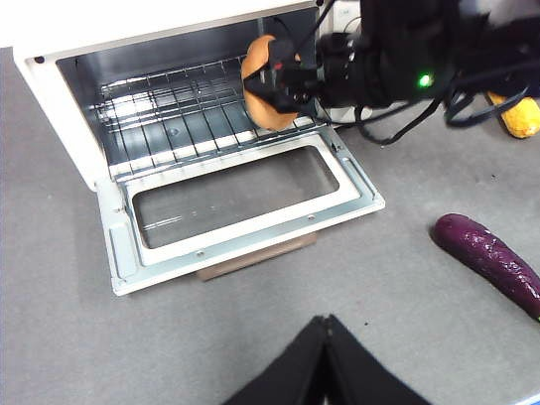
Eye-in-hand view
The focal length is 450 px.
### The cream-white oven at (59, 84): still ahead of the fingertips after they advance 0.43 m in the direction they face?
no

### The gripper needs to line up with the brown potato at (265, 109); what side-to-side move does that take?
Close to 0.066 m to the left.

### Compute the lateral displacement of the cream-white oven at (59, 84) from the center of the fingertips.
That's 0.240 m to the left.

### up or down in the cam view to aim at the brown potato at (265, 109)
Go up to aim at the brown potato at (265, 109).

### How far ahead of the fingertips is the brown potato at (265, 109), measured along the gripper's pointing direction?
0.410 m more.

